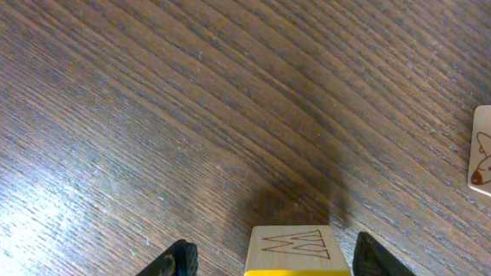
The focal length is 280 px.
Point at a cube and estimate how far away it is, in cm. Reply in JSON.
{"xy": [297, 271], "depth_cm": 7.8}
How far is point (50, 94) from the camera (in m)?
0.11
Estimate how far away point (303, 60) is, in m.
0.10
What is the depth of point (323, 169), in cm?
10.7
